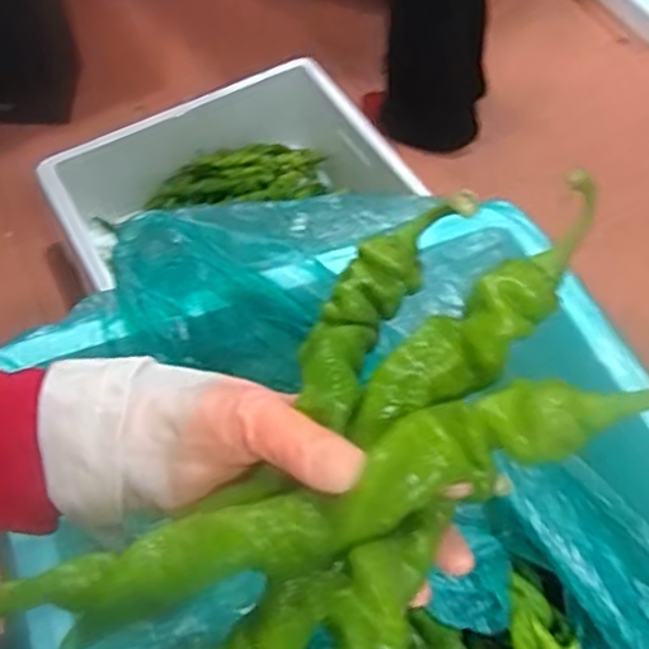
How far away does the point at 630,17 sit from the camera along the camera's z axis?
6.790 ft

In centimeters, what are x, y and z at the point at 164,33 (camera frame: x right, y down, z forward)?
(-39.4, -71.3, 185.9)

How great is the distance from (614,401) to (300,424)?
0.12 metres

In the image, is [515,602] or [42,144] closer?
[515,602]

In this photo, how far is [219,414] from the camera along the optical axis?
0.35 m

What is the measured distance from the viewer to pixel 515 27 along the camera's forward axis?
1.93m

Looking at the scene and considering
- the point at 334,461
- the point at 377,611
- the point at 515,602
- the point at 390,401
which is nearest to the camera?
the point at 377,611

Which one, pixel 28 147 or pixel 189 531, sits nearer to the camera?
pixel 189 531

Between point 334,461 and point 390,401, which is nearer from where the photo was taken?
point 334,461

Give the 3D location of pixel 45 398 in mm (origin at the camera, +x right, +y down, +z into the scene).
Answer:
(-133, 35, 356)

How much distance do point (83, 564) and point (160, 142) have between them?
128.8cm

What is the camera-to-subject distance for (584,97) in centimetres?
188.9

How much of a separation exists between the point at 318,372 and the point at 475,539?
0.976ft

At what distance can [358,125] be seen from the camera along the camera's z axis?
1671mm

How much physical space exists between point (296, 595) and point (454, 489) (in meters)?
0.08

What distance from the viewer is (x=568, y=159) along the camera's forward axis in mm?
1860

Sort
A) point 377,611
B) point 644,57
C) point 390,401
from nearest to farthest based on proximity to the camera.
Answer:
point 377,611, point 390,401, point 644,57

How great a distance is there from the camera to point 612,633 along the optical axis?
56.5cm

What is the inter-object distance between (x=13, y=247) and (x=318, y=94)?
74.1 centimetres

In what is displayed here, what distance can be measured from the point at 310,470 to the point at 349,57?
1.82m

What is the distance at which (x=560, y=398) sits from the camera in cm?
32.0

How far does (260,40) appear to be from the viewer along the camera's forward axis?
1.90 m

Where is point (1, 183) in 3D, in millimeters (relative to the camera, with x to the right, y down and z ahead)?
(-721, -315, 1655)
